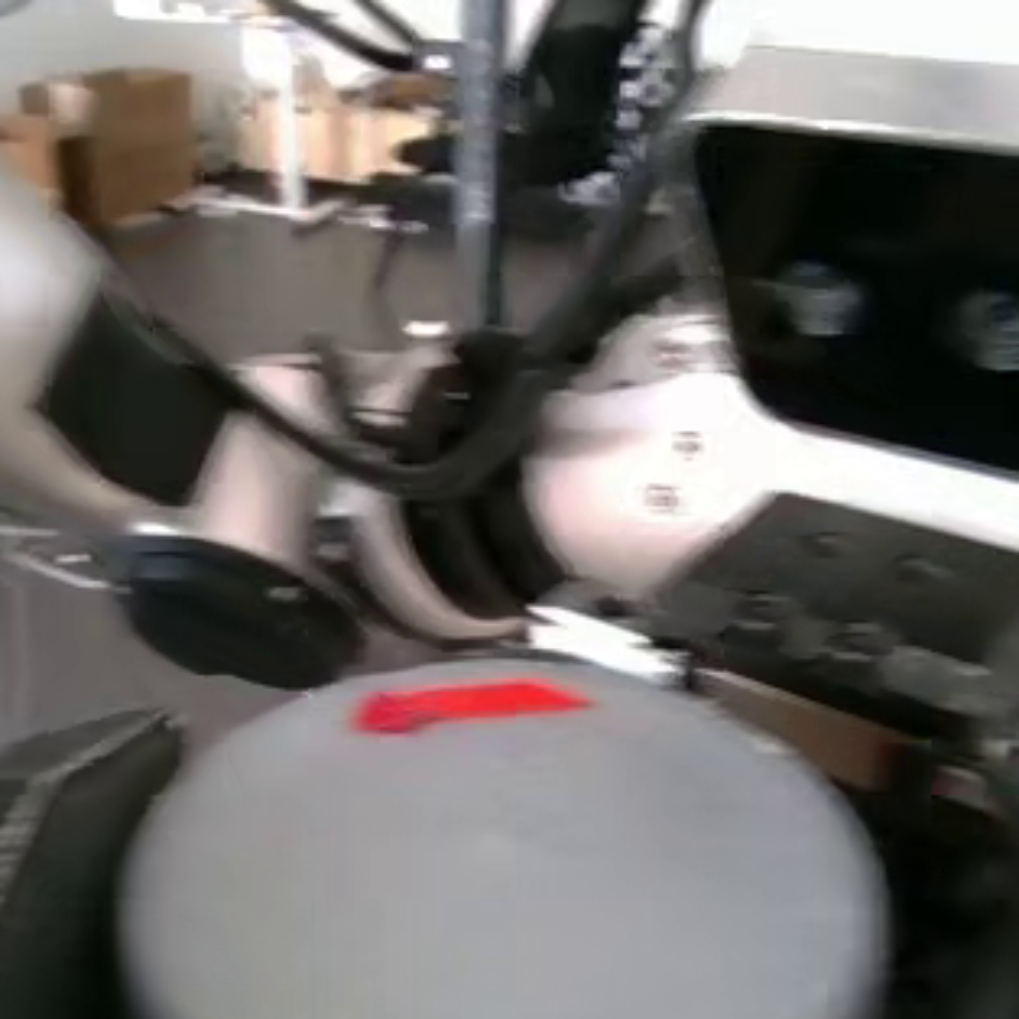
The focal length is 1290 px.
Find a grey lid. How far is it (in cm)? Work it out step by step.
Location: (491, 988)
Edges: (124, 962), (881, 962)
Size in pixels = 881 - 124 = 757 px
Actual size ~ 4.7 cm
Distance from the camera = focal length * actual size / size in pixels = 1290 * 4.7 / 757 = 8.0 cm
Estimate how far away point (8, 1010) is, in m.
0.068
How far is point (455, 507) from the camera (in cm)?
25.4
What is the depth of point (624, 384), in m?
0.223
